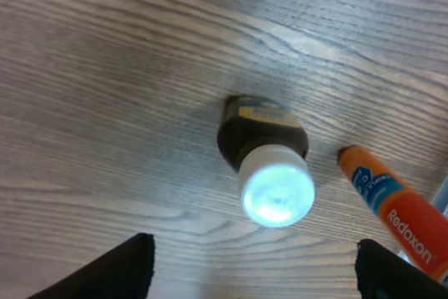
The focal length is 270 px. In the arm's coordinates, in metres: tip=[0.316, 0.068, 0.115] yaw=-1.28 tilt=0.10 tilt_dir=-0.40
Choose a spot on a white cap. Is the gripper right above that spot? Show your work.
White cap: pixel (276, 186)
Where the gripper would land: (249, 222)
Gap right in the image ≈ 0.010 m
Gap up in the image ≈ 0.017 m
Image right, in the arm's axes = (cos(yaw), sin(yaw)) = (cos(-1.28), sin(-1.28)) = (0.287, -0.958)
Image up, in the arm's axes = (-sin(yaw), cos(yaw)) = (0.958, 0.287)
Move = gap right × image right + gap up × image up = 0.010 × (0.287, -0.958) + 0.017 × (0.958, 0.287) = (0.019, -0.005) m
Target = tip + move = (0.316, 0.068) + (0.019, -0.005) = (0.335, 0.063) m
Length of the move = √(0.019² + (-0.005)²) = 0.01965 m
Lined up (within 0.02 m)? 0.01965 < 0.02, so yes
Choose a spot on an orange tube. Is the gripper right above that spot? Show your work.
Orange tube: pixel (436, 244)
Where the gripper would land: (249, 222)
Gap right in the image ≈ 0.084 m
Gap up in the image ≈ -0.016 m
Image right, in the arm's axes = (cos(yaw), sin(yaw)) = (cos(-1.28), sin(-1.28)) = (0.287, -0.958)
Image up, in the arm's axes = (-sin(yaw), cos(yaw)) = (0.958, 0.287)
Move = gap right × image right + gap up × image up = 0.084 × (0.287, -0.958) + (-0.016) × (0.958, 0.287) = (0.009, -0.085) m
Target = tip + move = (0.316, 0.068) + (0.009, -0.085) = (0.325, -0.017) m
Length of the move = √(0.009² + (-0.085)²) = 0.085 m
Lined up (within 0.02 m)? 0.085 ≥ 0.02, so no
